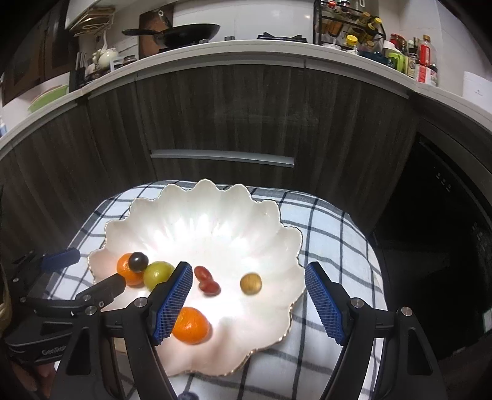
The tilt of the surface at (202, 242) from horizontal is 5 deg.
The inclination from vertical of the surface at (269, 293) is 45 deg.
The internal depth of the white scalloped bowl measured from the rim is 0.062 meters.
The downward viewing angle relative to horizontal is 39 deg.
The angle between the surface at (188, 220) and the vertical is 45 deg.
